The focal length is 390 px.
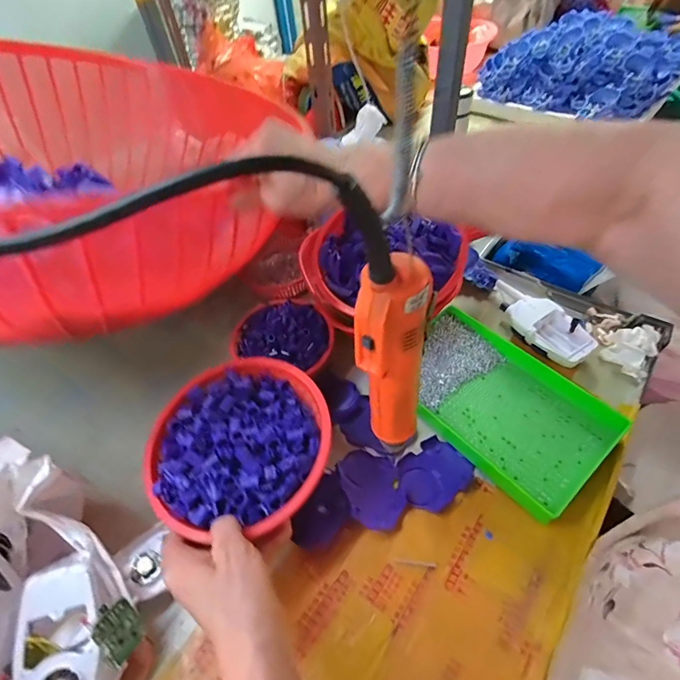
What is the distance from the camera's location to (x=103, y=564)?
1.149 feet

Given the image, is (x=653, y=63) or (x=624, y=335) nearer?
(x=624, y=335)

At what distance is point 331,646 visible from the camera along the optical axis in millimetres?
350

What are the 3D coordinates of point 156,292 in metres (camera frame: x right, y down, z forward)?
(-0.181, -0.046, 0.388)

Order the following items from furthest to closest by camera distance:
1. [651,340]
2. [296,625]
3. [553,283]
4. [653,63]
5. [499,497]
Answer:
[653,63]
[553,283]
[651,340]
[499,497]
[296,625]

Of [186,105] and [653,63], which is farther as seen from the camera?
[653,63]

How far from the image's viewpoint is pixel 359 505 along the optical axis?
0.404m

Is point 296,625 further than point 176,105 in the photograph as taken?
No

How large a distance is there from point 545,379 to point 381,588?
301 mm

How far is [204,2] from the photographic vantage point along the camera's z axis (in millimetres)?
941

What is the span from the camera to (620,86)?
0.881 meters

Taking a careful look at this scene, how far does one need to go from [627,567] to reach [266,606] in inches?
9.27

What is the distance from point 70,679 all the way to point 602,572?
1.334ft

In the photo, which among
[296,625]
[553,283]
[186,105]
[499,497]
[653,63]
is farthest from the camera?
[653,63]

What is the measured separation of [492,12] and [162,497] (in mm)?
1590

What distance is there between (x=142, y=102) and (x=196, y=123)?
0.317ft

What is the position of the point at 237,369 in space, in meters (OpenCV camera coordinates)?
(-0.115, 0.033, 0.441)

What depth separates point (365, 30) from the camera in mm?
913

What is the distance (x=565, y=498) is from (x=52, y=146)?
37.32 inches

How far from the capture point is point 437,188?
318 millimetres

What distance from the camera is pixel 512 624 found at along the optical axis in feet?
1.142

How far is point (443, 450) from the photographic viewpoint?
44.7 cm

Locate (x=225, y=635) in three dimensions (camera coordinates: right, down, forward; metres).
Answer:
(-0.076, 0.195, 0.260)
